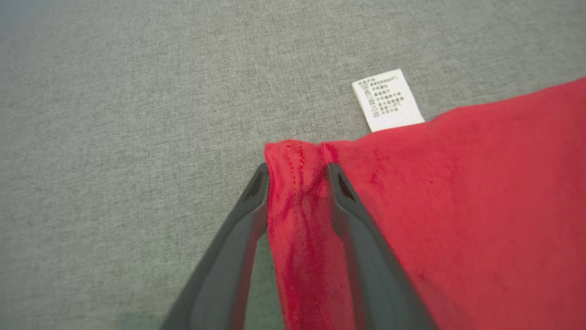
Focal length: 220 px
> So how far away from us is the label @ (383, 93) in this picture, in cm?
Approx. 11 cm.
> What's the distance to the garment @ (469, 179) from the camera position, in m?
Approx. 0.10 m.
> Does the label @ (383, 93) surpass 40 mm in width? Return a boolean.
False
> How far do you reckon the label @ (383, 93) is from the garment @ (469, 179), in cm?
Approx. 5 cm.
